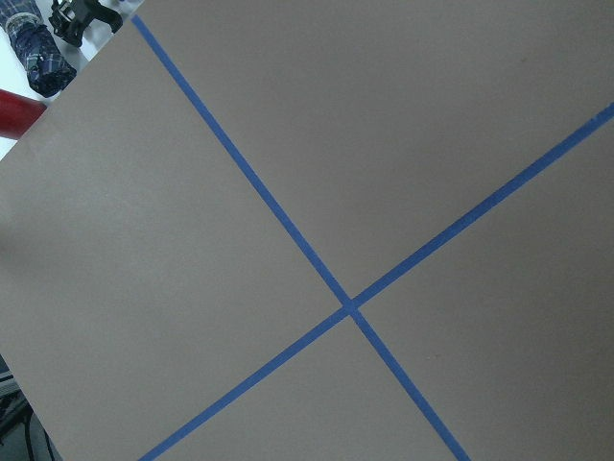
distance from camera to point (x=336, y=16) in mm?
About 431 millimetres
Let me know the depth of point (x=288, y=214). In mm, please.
About 448 millimetres
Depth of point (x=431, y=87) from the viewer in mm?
About 407 millimetres
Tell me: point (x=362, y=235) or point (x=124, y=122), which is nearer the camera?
Point (x=362, y=235)
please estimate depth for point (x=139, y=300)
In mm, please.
About 498 millimetres
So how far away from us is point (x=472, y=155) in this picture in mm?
About 398 millimetres
